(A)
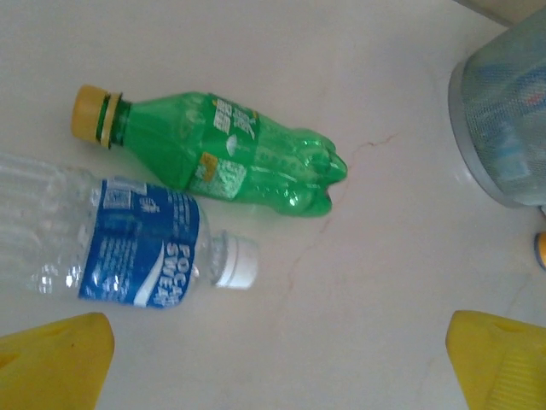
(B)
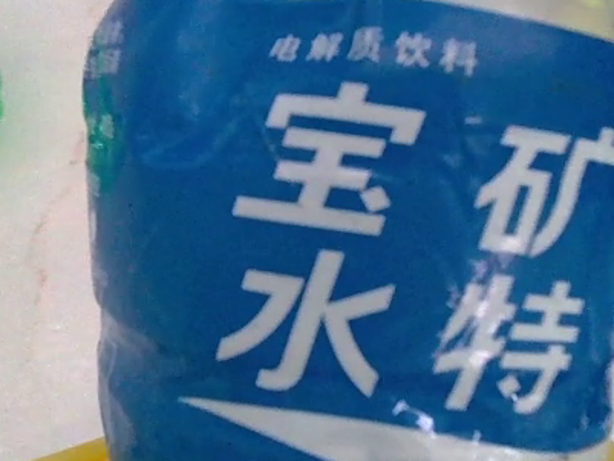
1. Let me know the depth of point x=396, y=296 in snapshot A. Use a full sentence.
In camera coordinates, point x=396, y=296 in snapshot A has a depth of 30.1 cm.
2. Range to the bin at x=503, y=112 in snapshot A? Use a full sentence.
The camera is separated from the bin at x=503, y=112 in snapshot A by 34.3 cm.
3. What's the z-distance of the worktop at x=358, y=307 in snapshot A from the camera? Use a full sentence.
The worktop at x=358, y=307 in snapshot A has a depth from the camera of 27.8 cm.
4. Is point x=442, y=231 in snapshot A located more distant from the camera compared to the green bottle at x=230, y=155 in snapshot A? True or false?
True
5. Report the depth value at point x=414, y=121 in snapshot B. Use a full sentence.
The depth at point x=414, y=121 in snapshot B is 4.7 cm.
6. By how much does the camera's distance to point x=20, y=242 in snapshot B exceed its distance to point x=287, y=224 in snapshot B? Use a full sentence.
Compared with point x=287, y=224 in snapshot B, point x=20, y=242 in snapshot B is farther from the lens by 17.9 cm.
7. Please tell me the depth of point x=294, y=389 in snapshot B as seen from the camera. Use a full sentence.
Point x=294, y=389 in snapshot B lies at roughly 4.9 cm from the camera.
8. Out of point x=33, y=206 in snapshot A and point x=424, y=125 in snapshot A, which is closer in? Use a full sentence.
Comparing point x=33, y=206 in snapshot A and point x=424, y=125 in snapshot A, the smaller distance from the camera belongs to point x=33, y=206 in snapshot A.
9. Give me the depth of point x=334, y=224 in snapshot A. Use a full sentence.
From where the picture was taken, point x=334, y=224 in snapshot A is about 28.3 cm away.
